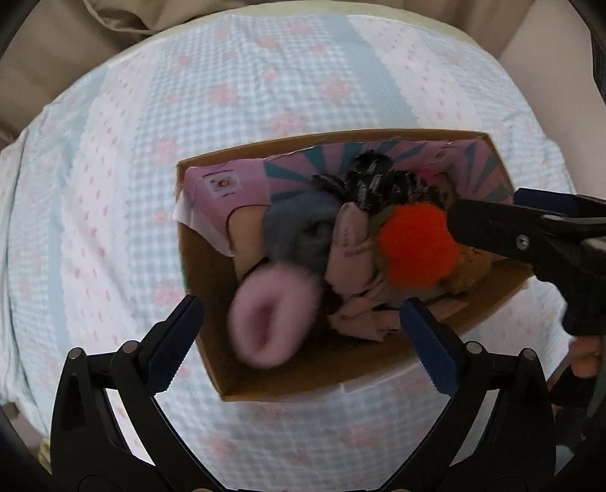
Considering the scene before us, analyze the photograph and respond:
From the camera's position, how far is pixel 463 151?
203 millimetres

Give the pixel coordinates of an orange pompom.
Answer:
(417,246)

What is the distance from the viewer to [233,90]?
0.932 ft

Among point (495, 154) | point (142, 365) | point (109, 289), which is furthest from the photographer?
point (109, 289)

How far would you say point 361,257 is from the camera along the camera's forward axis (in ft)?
0.551

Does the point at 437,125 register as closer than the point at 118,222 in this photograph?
No

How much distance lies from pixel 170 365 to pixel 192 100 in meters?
0.347

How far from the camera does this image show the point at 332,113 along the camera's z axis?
28.3 centimetres

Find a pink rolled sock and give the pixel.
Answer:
(273, 322)

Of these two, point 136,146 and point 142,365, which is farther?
point 136,146

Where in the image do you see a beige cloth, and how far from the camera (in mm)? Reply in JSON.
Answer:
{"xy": [350, 250], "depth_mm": 166}

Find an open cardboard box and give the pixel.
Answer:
(265, 379)

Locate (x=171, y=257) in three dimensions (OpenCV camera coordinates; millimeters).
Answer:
(-149, 25, 235)

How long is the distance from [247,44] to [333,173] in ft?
1.100

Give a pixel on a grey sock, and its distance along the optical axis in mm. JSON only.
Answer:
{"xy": [299, 227], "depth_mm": 175}

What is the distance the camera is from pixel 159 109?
0.906ft

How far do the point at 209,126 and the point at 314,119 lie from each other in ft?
0.464

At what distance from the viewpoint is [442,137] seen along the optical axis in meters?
0.179

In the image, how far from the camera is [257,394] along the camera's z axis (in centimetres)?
12.5

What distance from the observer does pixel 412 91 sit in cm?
30.4

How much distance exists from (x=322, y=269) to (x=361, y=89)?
0.283 metres

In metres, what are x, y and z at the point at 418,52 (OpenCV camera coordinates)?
(0.243, -0.386, 0.331)
